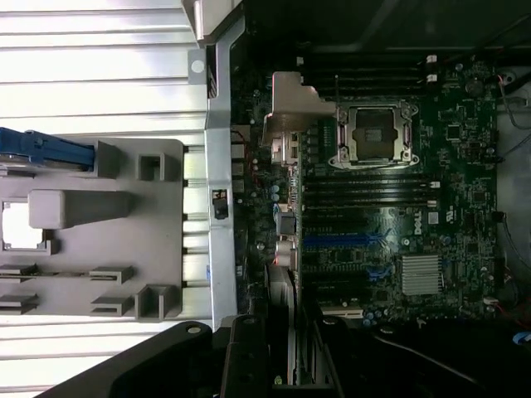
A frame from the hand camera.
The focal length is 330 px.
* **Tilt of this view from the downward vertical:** 1°
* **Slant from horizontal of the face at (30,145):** 82°
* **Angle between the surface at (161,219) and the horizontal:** 2°
